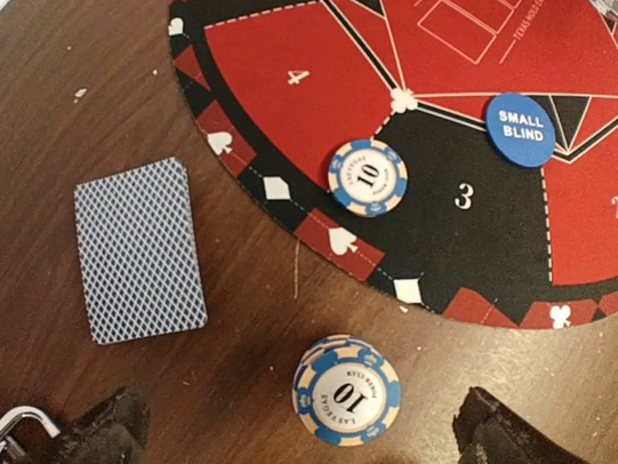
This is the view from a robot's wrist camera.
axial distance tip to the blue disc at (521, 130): 0.138 m
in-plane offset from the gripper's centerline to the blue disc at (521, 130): 0.129 m right and 0.051 m up
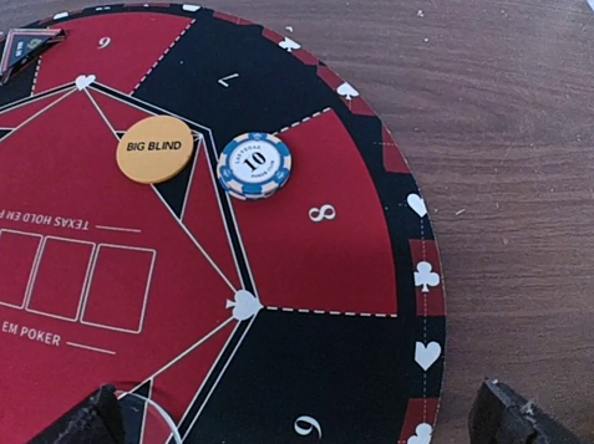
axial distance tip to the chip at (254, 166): 0.154 m
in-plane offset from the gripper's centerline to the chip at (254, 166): 0.024 m left and 0.007 m up
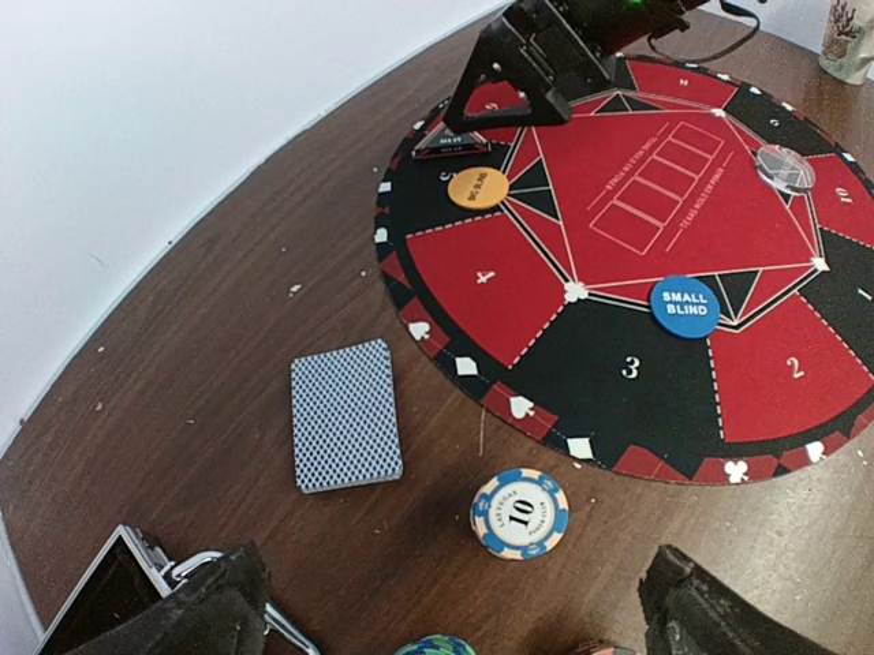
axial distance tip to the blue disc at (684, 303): 0.197 m
